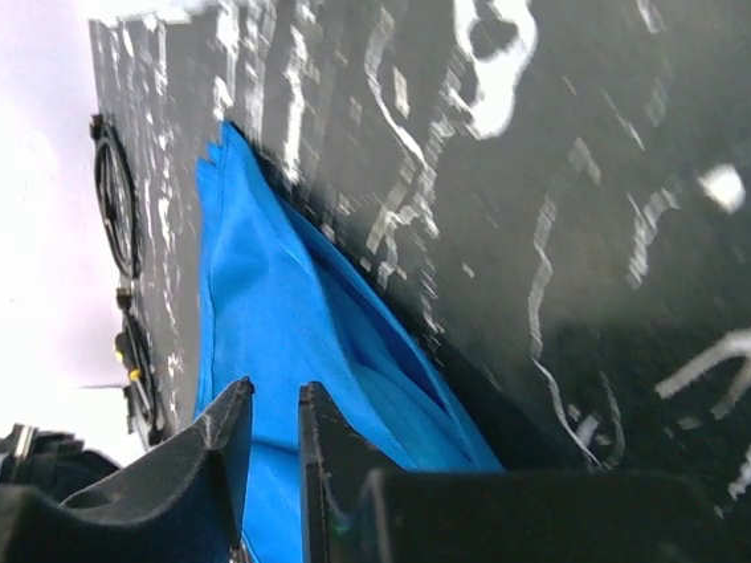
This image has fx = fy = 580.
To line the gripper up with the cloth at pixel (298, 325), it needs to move 7 mm to the right.
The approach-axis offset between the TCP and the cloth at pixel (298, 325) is 68 mm.
